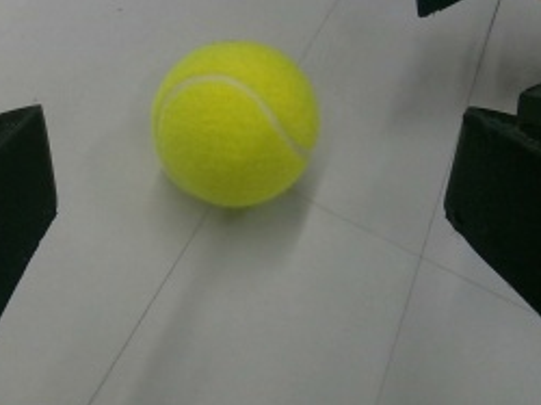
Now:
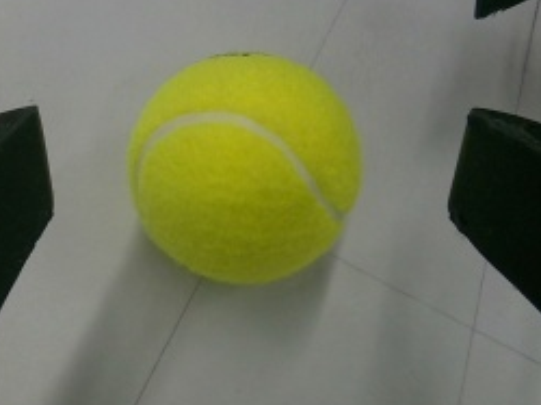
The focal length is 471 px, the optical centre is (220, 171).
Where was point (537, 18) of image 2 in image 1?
[493, 26]
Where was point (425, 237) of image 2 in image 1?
[385, 190]
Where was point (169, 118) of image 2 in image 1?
[179, 80]
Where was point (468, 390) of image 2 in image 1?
[414, 300]
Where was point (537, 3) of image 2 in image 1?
[494, 13]
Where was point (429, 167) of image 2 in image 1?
[392, 139]
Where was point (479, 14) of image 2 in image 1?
[420, 14]
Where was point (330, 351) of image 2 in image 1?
[304, 268]
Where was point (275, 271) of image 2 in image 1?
[254, 188]
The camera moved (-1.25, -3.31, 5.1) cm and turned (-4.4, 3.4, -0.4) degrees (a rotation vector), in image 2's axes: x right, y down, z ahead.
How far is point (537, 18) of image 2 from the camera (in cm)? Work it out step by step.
In image 1: (493, 26)
Lens distortion: small
Without the rotation = (493, 26) rotated by (4.4, -3.4, 0.4) degrees = (465, -7)
Shift in x = 465 − 537 = -72 px
Pixels from centre = 465 − 220 = 245 px
Depth = (focal length × move right − pixels from centre × move ahead) ÷ shift = (471 × (-1.25) − 245 × 5.1) ÷ (-72) = (-588.75 − 1249.5) ÷ (-72) = -1838.25 ÷ (-72) = 25.5 cm
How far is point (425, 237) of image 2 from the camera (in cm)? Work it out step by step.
In image 1: (385, 190)
Lens distortion: small
Without the rotation = (385, 190) rotated by (4.4, -3.4, 0.4) degrees = (354, 155)
Shift in y = 155 − 237 = -82 px
Pixels from centre = 155 − 171 = -16 px
Depth = (focal length × move down − pixels from centre × move ahead) ÷ shift = (471 × (-3.31) − (-16) × 5.1) ÷ (-82) = (-1559.01 − (-81.6)) ÷ (-82) = -1477.41 ÷ (-82) = 18.0 cm
